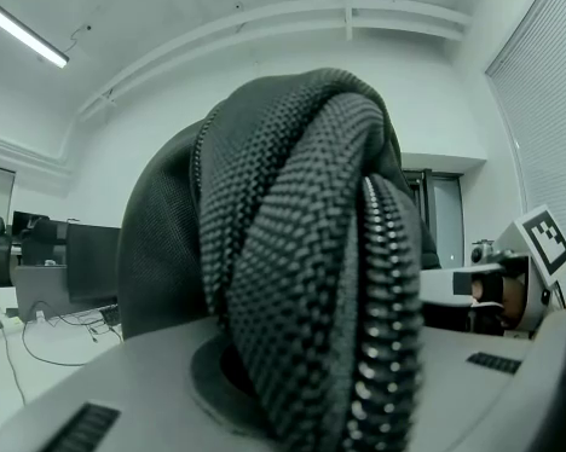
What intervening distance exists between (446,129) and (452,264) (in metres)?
1.026

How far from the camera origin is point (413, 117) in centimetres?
100.0

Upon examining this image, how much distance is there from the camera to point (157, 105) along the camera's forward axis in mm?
1624

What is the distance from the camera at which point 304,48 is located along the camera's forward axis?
125.9 centimetres

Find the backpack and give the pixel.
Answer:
(292, 256)

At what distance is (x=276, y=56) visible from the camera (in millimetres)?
1314

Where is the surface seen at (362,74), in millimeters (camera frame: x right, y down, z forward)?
(628, -1222, 1114)

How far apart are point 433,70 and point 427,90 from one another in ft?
1.038

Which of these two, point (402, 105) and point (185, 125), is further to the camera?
point (185, 125)

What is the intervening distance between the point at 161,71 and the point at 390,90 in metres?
2.189

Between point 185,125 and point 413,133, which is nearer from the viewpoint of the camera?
point 413,133

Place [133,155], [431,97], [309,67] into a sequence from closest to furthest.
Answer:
1. [431,97]
2. [309,67]
3. [133,155]

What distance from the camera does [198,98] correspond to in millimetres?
1464

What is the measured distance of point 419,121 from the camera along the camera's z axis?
987 millimetres

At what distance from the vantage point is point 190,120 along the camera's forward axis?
145.0cm

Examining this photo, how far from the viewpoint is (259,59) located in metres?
1.352

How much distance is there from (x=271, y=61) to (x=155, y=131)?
136.7 centimetres

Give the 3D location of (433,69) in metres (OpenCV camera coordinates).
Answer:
(1.316, -1.369, 0.970)
